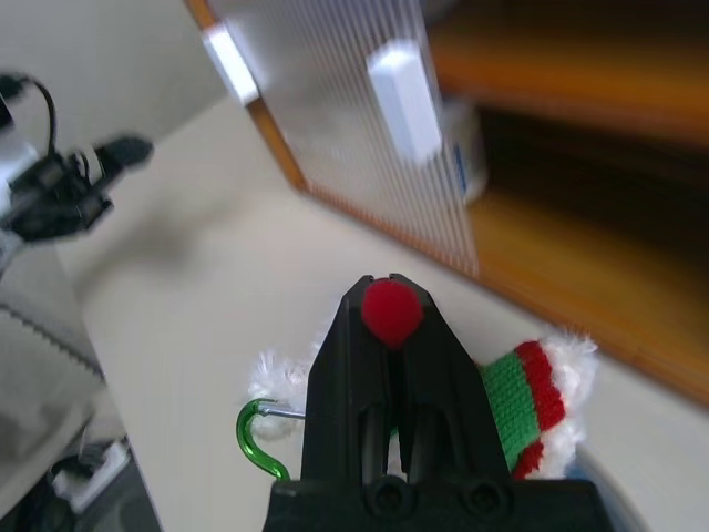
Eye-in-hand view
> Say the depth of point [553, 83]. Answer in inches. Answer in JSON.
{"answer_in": 7.2}
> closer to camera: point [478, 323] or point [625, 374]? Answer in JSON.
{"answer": "point [625, 374]"}
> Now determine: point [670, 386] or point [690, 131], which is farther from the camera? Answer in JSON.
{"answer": "point [670, 386]"}
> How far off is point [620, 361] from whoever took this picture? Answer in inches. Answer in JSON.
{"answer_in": 10.3}
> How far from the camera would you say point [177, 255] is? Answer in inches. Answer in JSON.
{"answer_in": 20.9}
